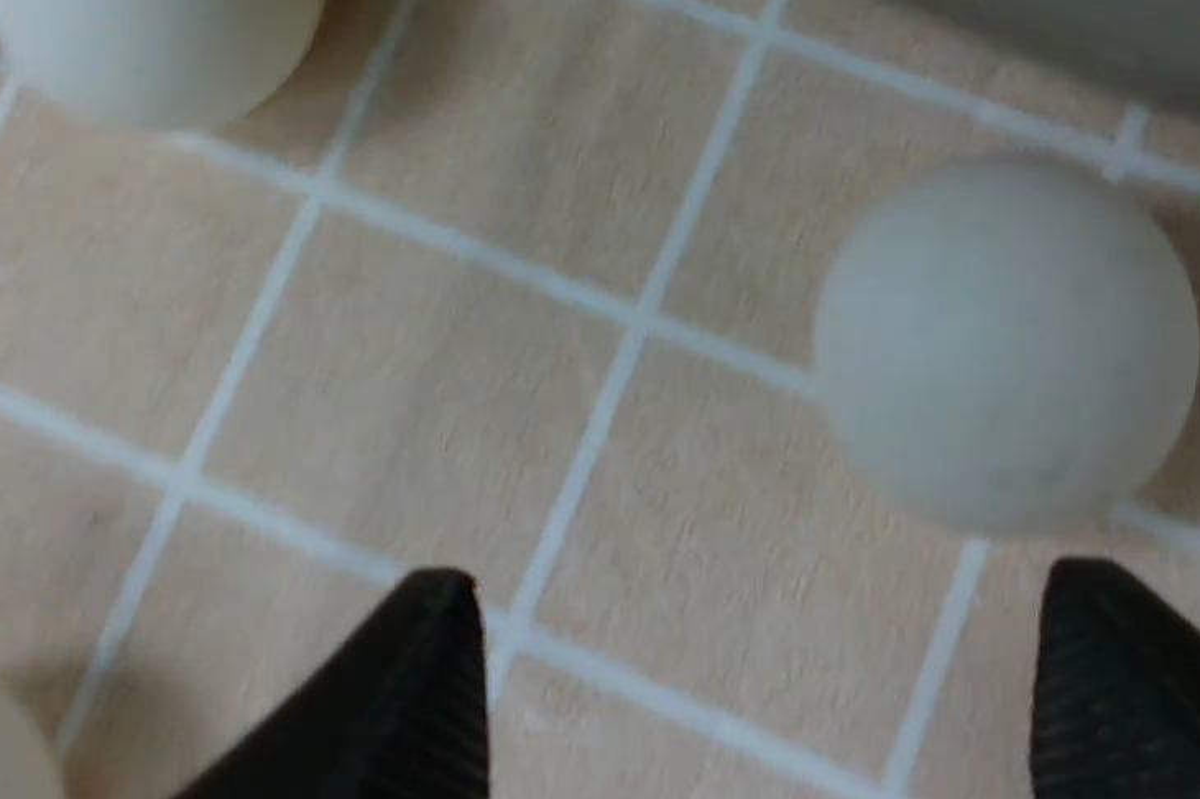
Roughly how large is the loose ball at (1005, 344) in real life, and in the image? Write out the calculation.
True size ≈ 3.9 cm
Opposite edges: (832, 260), (1183, 430)
Size in pixels = √((1183 − 832)² + (430 − 260)²) = 390 px
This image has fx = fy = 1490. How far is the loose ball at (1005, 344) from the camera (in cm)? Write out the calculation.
Depth = focal length × true size / size in pixels = 1490 × 3.9 / 390 = 14.9 cm
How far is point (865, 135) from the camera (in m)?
0.188
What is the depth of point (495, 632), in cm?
17.9
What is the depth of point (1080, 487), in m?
0.146
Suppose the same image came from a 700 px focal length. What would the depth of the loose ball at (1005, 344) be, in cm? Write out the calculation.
Depth = focal length × true size / size in pixels = 700 × 3.9 / 390 = 7.0 cm
